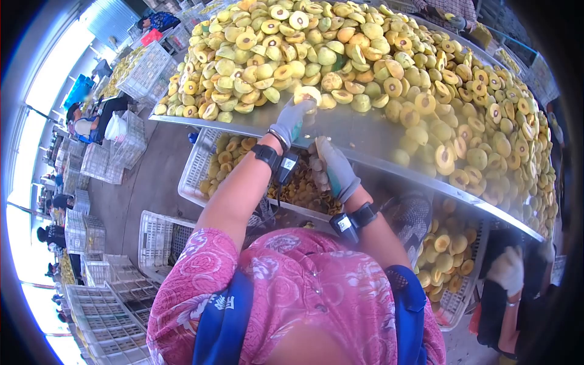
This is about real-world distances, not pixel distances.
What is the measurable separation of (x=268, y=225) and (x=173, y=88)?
0.766m

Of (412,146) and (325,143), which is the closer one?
(325,143)

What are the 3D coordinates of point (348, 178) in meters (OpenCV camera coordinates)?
(0.109, -0.020, 0.338)

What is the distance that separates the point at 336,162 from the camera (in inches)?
13.39

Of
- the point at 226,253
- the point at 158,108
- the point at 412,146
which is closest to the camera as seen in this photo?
the point at 226,253

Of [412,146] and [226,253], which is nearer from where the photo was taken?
[226,253]

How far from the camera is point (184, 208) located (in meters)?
1.054

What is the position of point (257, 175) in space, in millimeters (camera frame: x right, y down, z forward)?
(-63, -26, 356)

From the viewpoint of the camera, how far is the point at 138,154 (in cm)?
126.8

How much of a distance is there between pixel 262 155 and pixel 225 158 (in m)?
0.560

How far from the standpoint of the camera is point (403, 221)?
342 mm

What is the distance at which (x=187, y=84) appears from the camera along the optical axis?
23.38 inches

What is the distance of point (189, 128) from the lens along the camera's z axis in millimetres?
1227

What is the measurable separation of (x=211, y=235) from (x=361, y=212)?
0.263m

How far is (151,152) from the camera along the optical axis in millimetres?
1260

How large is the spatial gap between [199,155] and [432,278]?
1116 millimetres

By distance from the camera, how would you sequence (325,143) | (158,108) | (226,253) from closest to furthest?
(226,253) → (325,143) → (158,108)

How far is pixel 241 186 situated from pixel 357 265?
24.0cm

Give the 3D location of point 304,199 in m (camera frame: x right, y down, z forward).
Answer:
(0.053, 0.041, 0.711)

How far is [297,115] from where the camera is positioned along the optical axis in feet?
1.291

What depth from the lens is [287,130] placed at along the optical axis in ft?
1.310

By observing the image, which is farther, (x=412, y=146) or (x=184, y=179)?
(x=184, y=179)

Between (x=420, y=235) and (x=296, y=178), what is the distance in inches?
20.98
